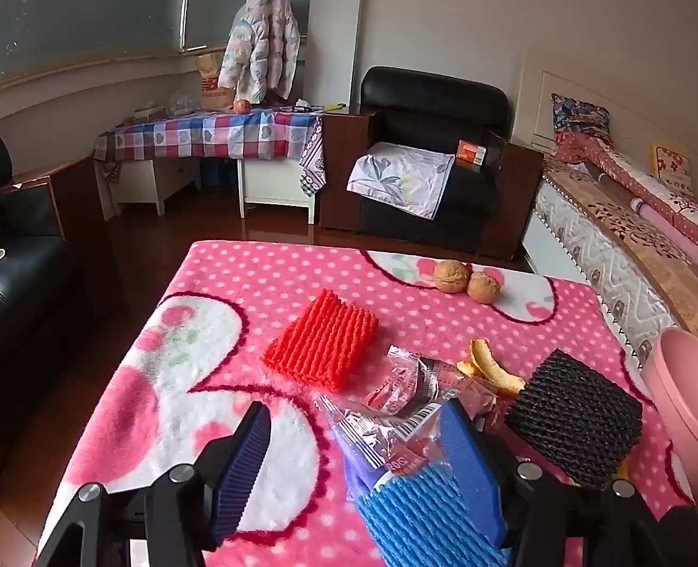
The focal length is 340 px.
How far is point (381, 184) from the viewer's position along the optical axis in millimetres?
1327

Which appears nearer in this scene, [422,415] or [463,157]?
[422,415]

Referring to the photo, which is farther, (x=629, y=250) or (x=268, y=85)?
(x=268, y=85)

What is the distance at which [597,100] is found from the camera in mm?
1361

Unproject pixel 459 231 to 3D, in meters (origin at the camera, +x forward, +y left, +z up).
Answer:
(1.414, -0.474, 0.232)

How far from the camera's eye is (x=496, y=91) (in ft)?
5.127

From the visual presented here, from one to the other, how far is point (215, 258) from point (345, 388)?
0.729ft

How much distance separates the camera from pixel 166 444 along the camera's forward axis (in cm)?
18.8

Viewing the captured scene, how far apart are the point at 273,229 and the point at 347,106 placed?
30.95 inches

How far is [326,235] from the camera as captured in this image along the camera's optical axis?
153.8 cm

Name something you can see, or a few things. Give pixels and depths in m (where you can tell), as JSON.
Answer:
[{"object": "blue foam net", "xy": [431, 542]}, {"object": "red foam net", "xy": [321, 343]}, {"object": "foil wrapper", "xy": [404, 388], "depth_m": 0.193}]

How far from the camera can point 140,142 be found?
4.630ft

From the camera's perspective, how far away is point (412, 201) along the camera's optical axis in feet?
4.363

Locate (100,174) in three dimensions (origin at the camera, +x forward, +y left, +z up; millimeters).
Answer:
(1485, 1400, 665)

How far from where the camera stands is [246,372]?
0.818ft

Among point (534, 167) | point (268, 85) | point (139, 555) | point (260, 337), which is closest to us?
point (139, 555)

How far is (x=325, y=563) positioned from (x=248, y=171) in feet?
5.268

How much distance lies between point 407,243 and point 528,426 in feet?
4.346
